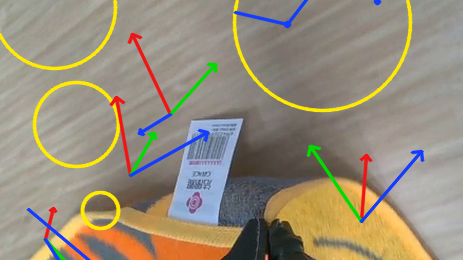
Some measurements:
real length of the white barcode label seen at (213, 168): 1.9 inches.
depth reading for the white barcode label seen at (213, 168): 7.2 inches.
